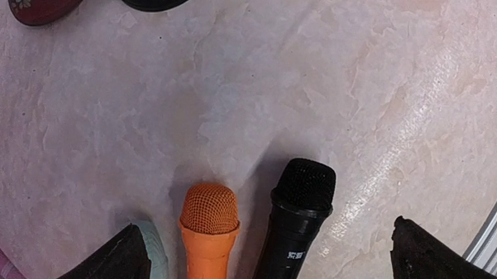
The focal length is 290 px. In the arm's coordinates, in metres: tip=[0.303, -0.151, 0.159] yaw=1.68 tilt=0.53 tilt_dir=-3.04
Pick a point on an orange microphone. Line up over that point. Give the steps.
Orange microphone: at (208, 223)
Where the gripper would land: (267, 170)
Error right in the image ≈ -0.045 m
Error up in the image ≈ -0.033 m
Image right, in the arm's axes = (cos(yaw), sin(yaw)) = (cos(1.68), sin(1.68)) = (-0.109, 0.994)
Image up, in the arm's axes = (-sin(yaw), cos(yaw)) = (-0.994, -0.109)
Move = error right × image right + error up × image up = -0.045 × (-0.109, 0.994) + (-0.033) × (-0.994, -0.109) = (0.038, -0.041) m
Goal = tip + move = (0.303, -0.151) + (0.038, -0.041) = (0.341, -0.192) m
Distance to move = √(0.038² + (-0.041)²) = 0.056 m
Lined up before moving (within 0.02 m)? 0.056 ≥ 0.02, so no
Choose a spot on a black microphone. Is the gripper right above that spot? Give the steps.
Black microphone: at (302, 196)
Where the gripper would land: (267, 170)
Error right in the image ≈ 0.024 m
Error up in the image ≈ -0.013 m
Image right, in the arm's axes = (cos(yaw), sin(yaw)) = (cos(1.68), sin(1.68)) = (-0.109, 0.994)
Image up, in the arm's axes = (-sin(yaw), cos(yaw)) = (-0.994, -0.109)
Move = error right × image right + error up × image up = 0.024 × (-0.109, 0.994) + (-0.013) × (-0.994, -0.109) = (0.010, 0.025) m
Goal = tip + move = (0.303, -0.151) + (0.010, 0.025) = (0.313, -0.126) m
Distance to move = √(0.010² + 0.025²) = 0.027 m
Lined up (within 0.02 m)? 0.027 ≥ 0.02, so no
